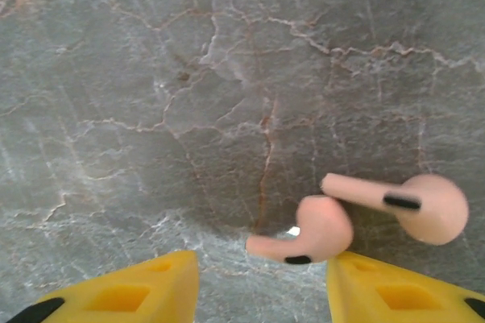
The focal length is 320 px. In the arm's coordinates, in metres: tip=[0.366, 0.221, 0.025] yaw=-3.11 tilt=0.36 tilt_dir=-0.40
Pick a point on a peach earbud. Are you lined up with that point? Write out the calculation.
Peach earbud: at (325, 237)
Going straight down, the gripper lands at: (263, 261)
Gap right in the image ~ 0.019 m
Gap up in the image ~ 0.016 m
Image right, in the arm's axes = (cos(yaw), sin(yaw)) = (cos(-3.11), sin(-3.11)) = (-1.000, -0.032)
Image up, in the arm's axes = (-sin(yaw), cos(yaw)) = (0.032, -1.000)
Move = gap right * image right + gap up * image up = 0.019 * (-1.000, -0.032) + 0.016 * (0.032, -1.000) = (-0.018, -0.017) m
Target = tip + move = (0.366, 0.221) + (-0.018, -0.017) = (0.348, 0.204) m
Length of the move = sqrt((-0.018)**2 + (-0.017)**2) = 0.025 m
Lined up (within 0.02 m)? 0.025 >= 0.02, so no
